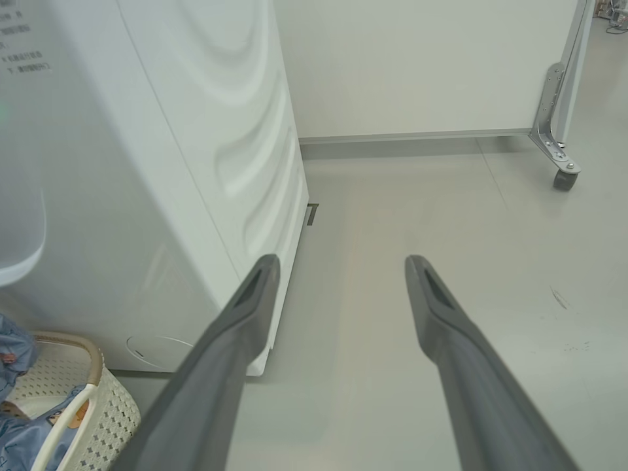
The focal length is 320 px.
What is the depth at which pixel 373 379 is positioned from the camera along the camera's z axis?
427 millimetres

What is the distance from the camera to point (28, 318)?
37.5 cm

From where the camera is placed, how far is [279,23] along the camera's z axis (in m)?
0.73

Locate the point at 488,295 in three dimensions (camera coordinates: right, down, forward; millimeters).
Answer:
(288, 98, 506)

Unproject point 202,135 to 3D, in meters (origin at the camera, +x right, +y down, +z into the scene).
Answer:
(-0.104, -0.093, 0.313)

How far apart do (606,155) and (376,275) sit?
71.6 centimetres

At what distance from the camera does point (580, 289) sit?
0.48 m

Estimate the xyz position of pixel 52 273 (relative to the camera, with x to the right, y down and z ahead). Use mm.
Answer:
(-255, 37, 314)

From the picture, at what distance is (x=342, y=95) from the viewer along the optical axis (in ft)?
2.62

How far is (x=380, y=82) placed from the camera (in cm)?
76.8

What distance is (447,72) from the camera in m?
0.74

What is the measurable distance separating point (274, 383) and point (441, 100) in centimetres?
72.4

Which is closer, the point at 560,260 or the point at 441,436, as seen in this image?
the point at 441,436

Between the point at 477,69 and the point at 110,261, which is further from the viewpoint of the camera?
the point at 477,69

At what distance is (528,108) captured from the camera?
757 mm

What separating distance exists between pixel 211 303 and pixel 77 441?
0.18 meters

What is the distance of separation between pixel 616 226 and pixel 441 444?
0.56m

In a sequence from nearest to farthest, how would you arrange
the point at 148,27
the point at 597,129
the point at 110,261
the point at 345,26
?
the point at 148,27 < the point at 110,261 < the point at 345,26 < the point at 597,129

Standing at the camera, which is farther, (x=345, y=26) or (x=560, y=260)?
(x=345, y=26)

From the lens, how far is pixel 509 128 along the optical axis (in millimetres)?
787

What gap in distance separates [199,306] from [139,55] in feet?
0.72

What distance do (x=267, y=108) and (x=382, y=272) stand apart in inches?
13.23

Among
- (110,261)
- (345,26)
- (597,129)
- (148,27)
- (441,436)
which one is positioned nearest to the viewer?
(148,27)
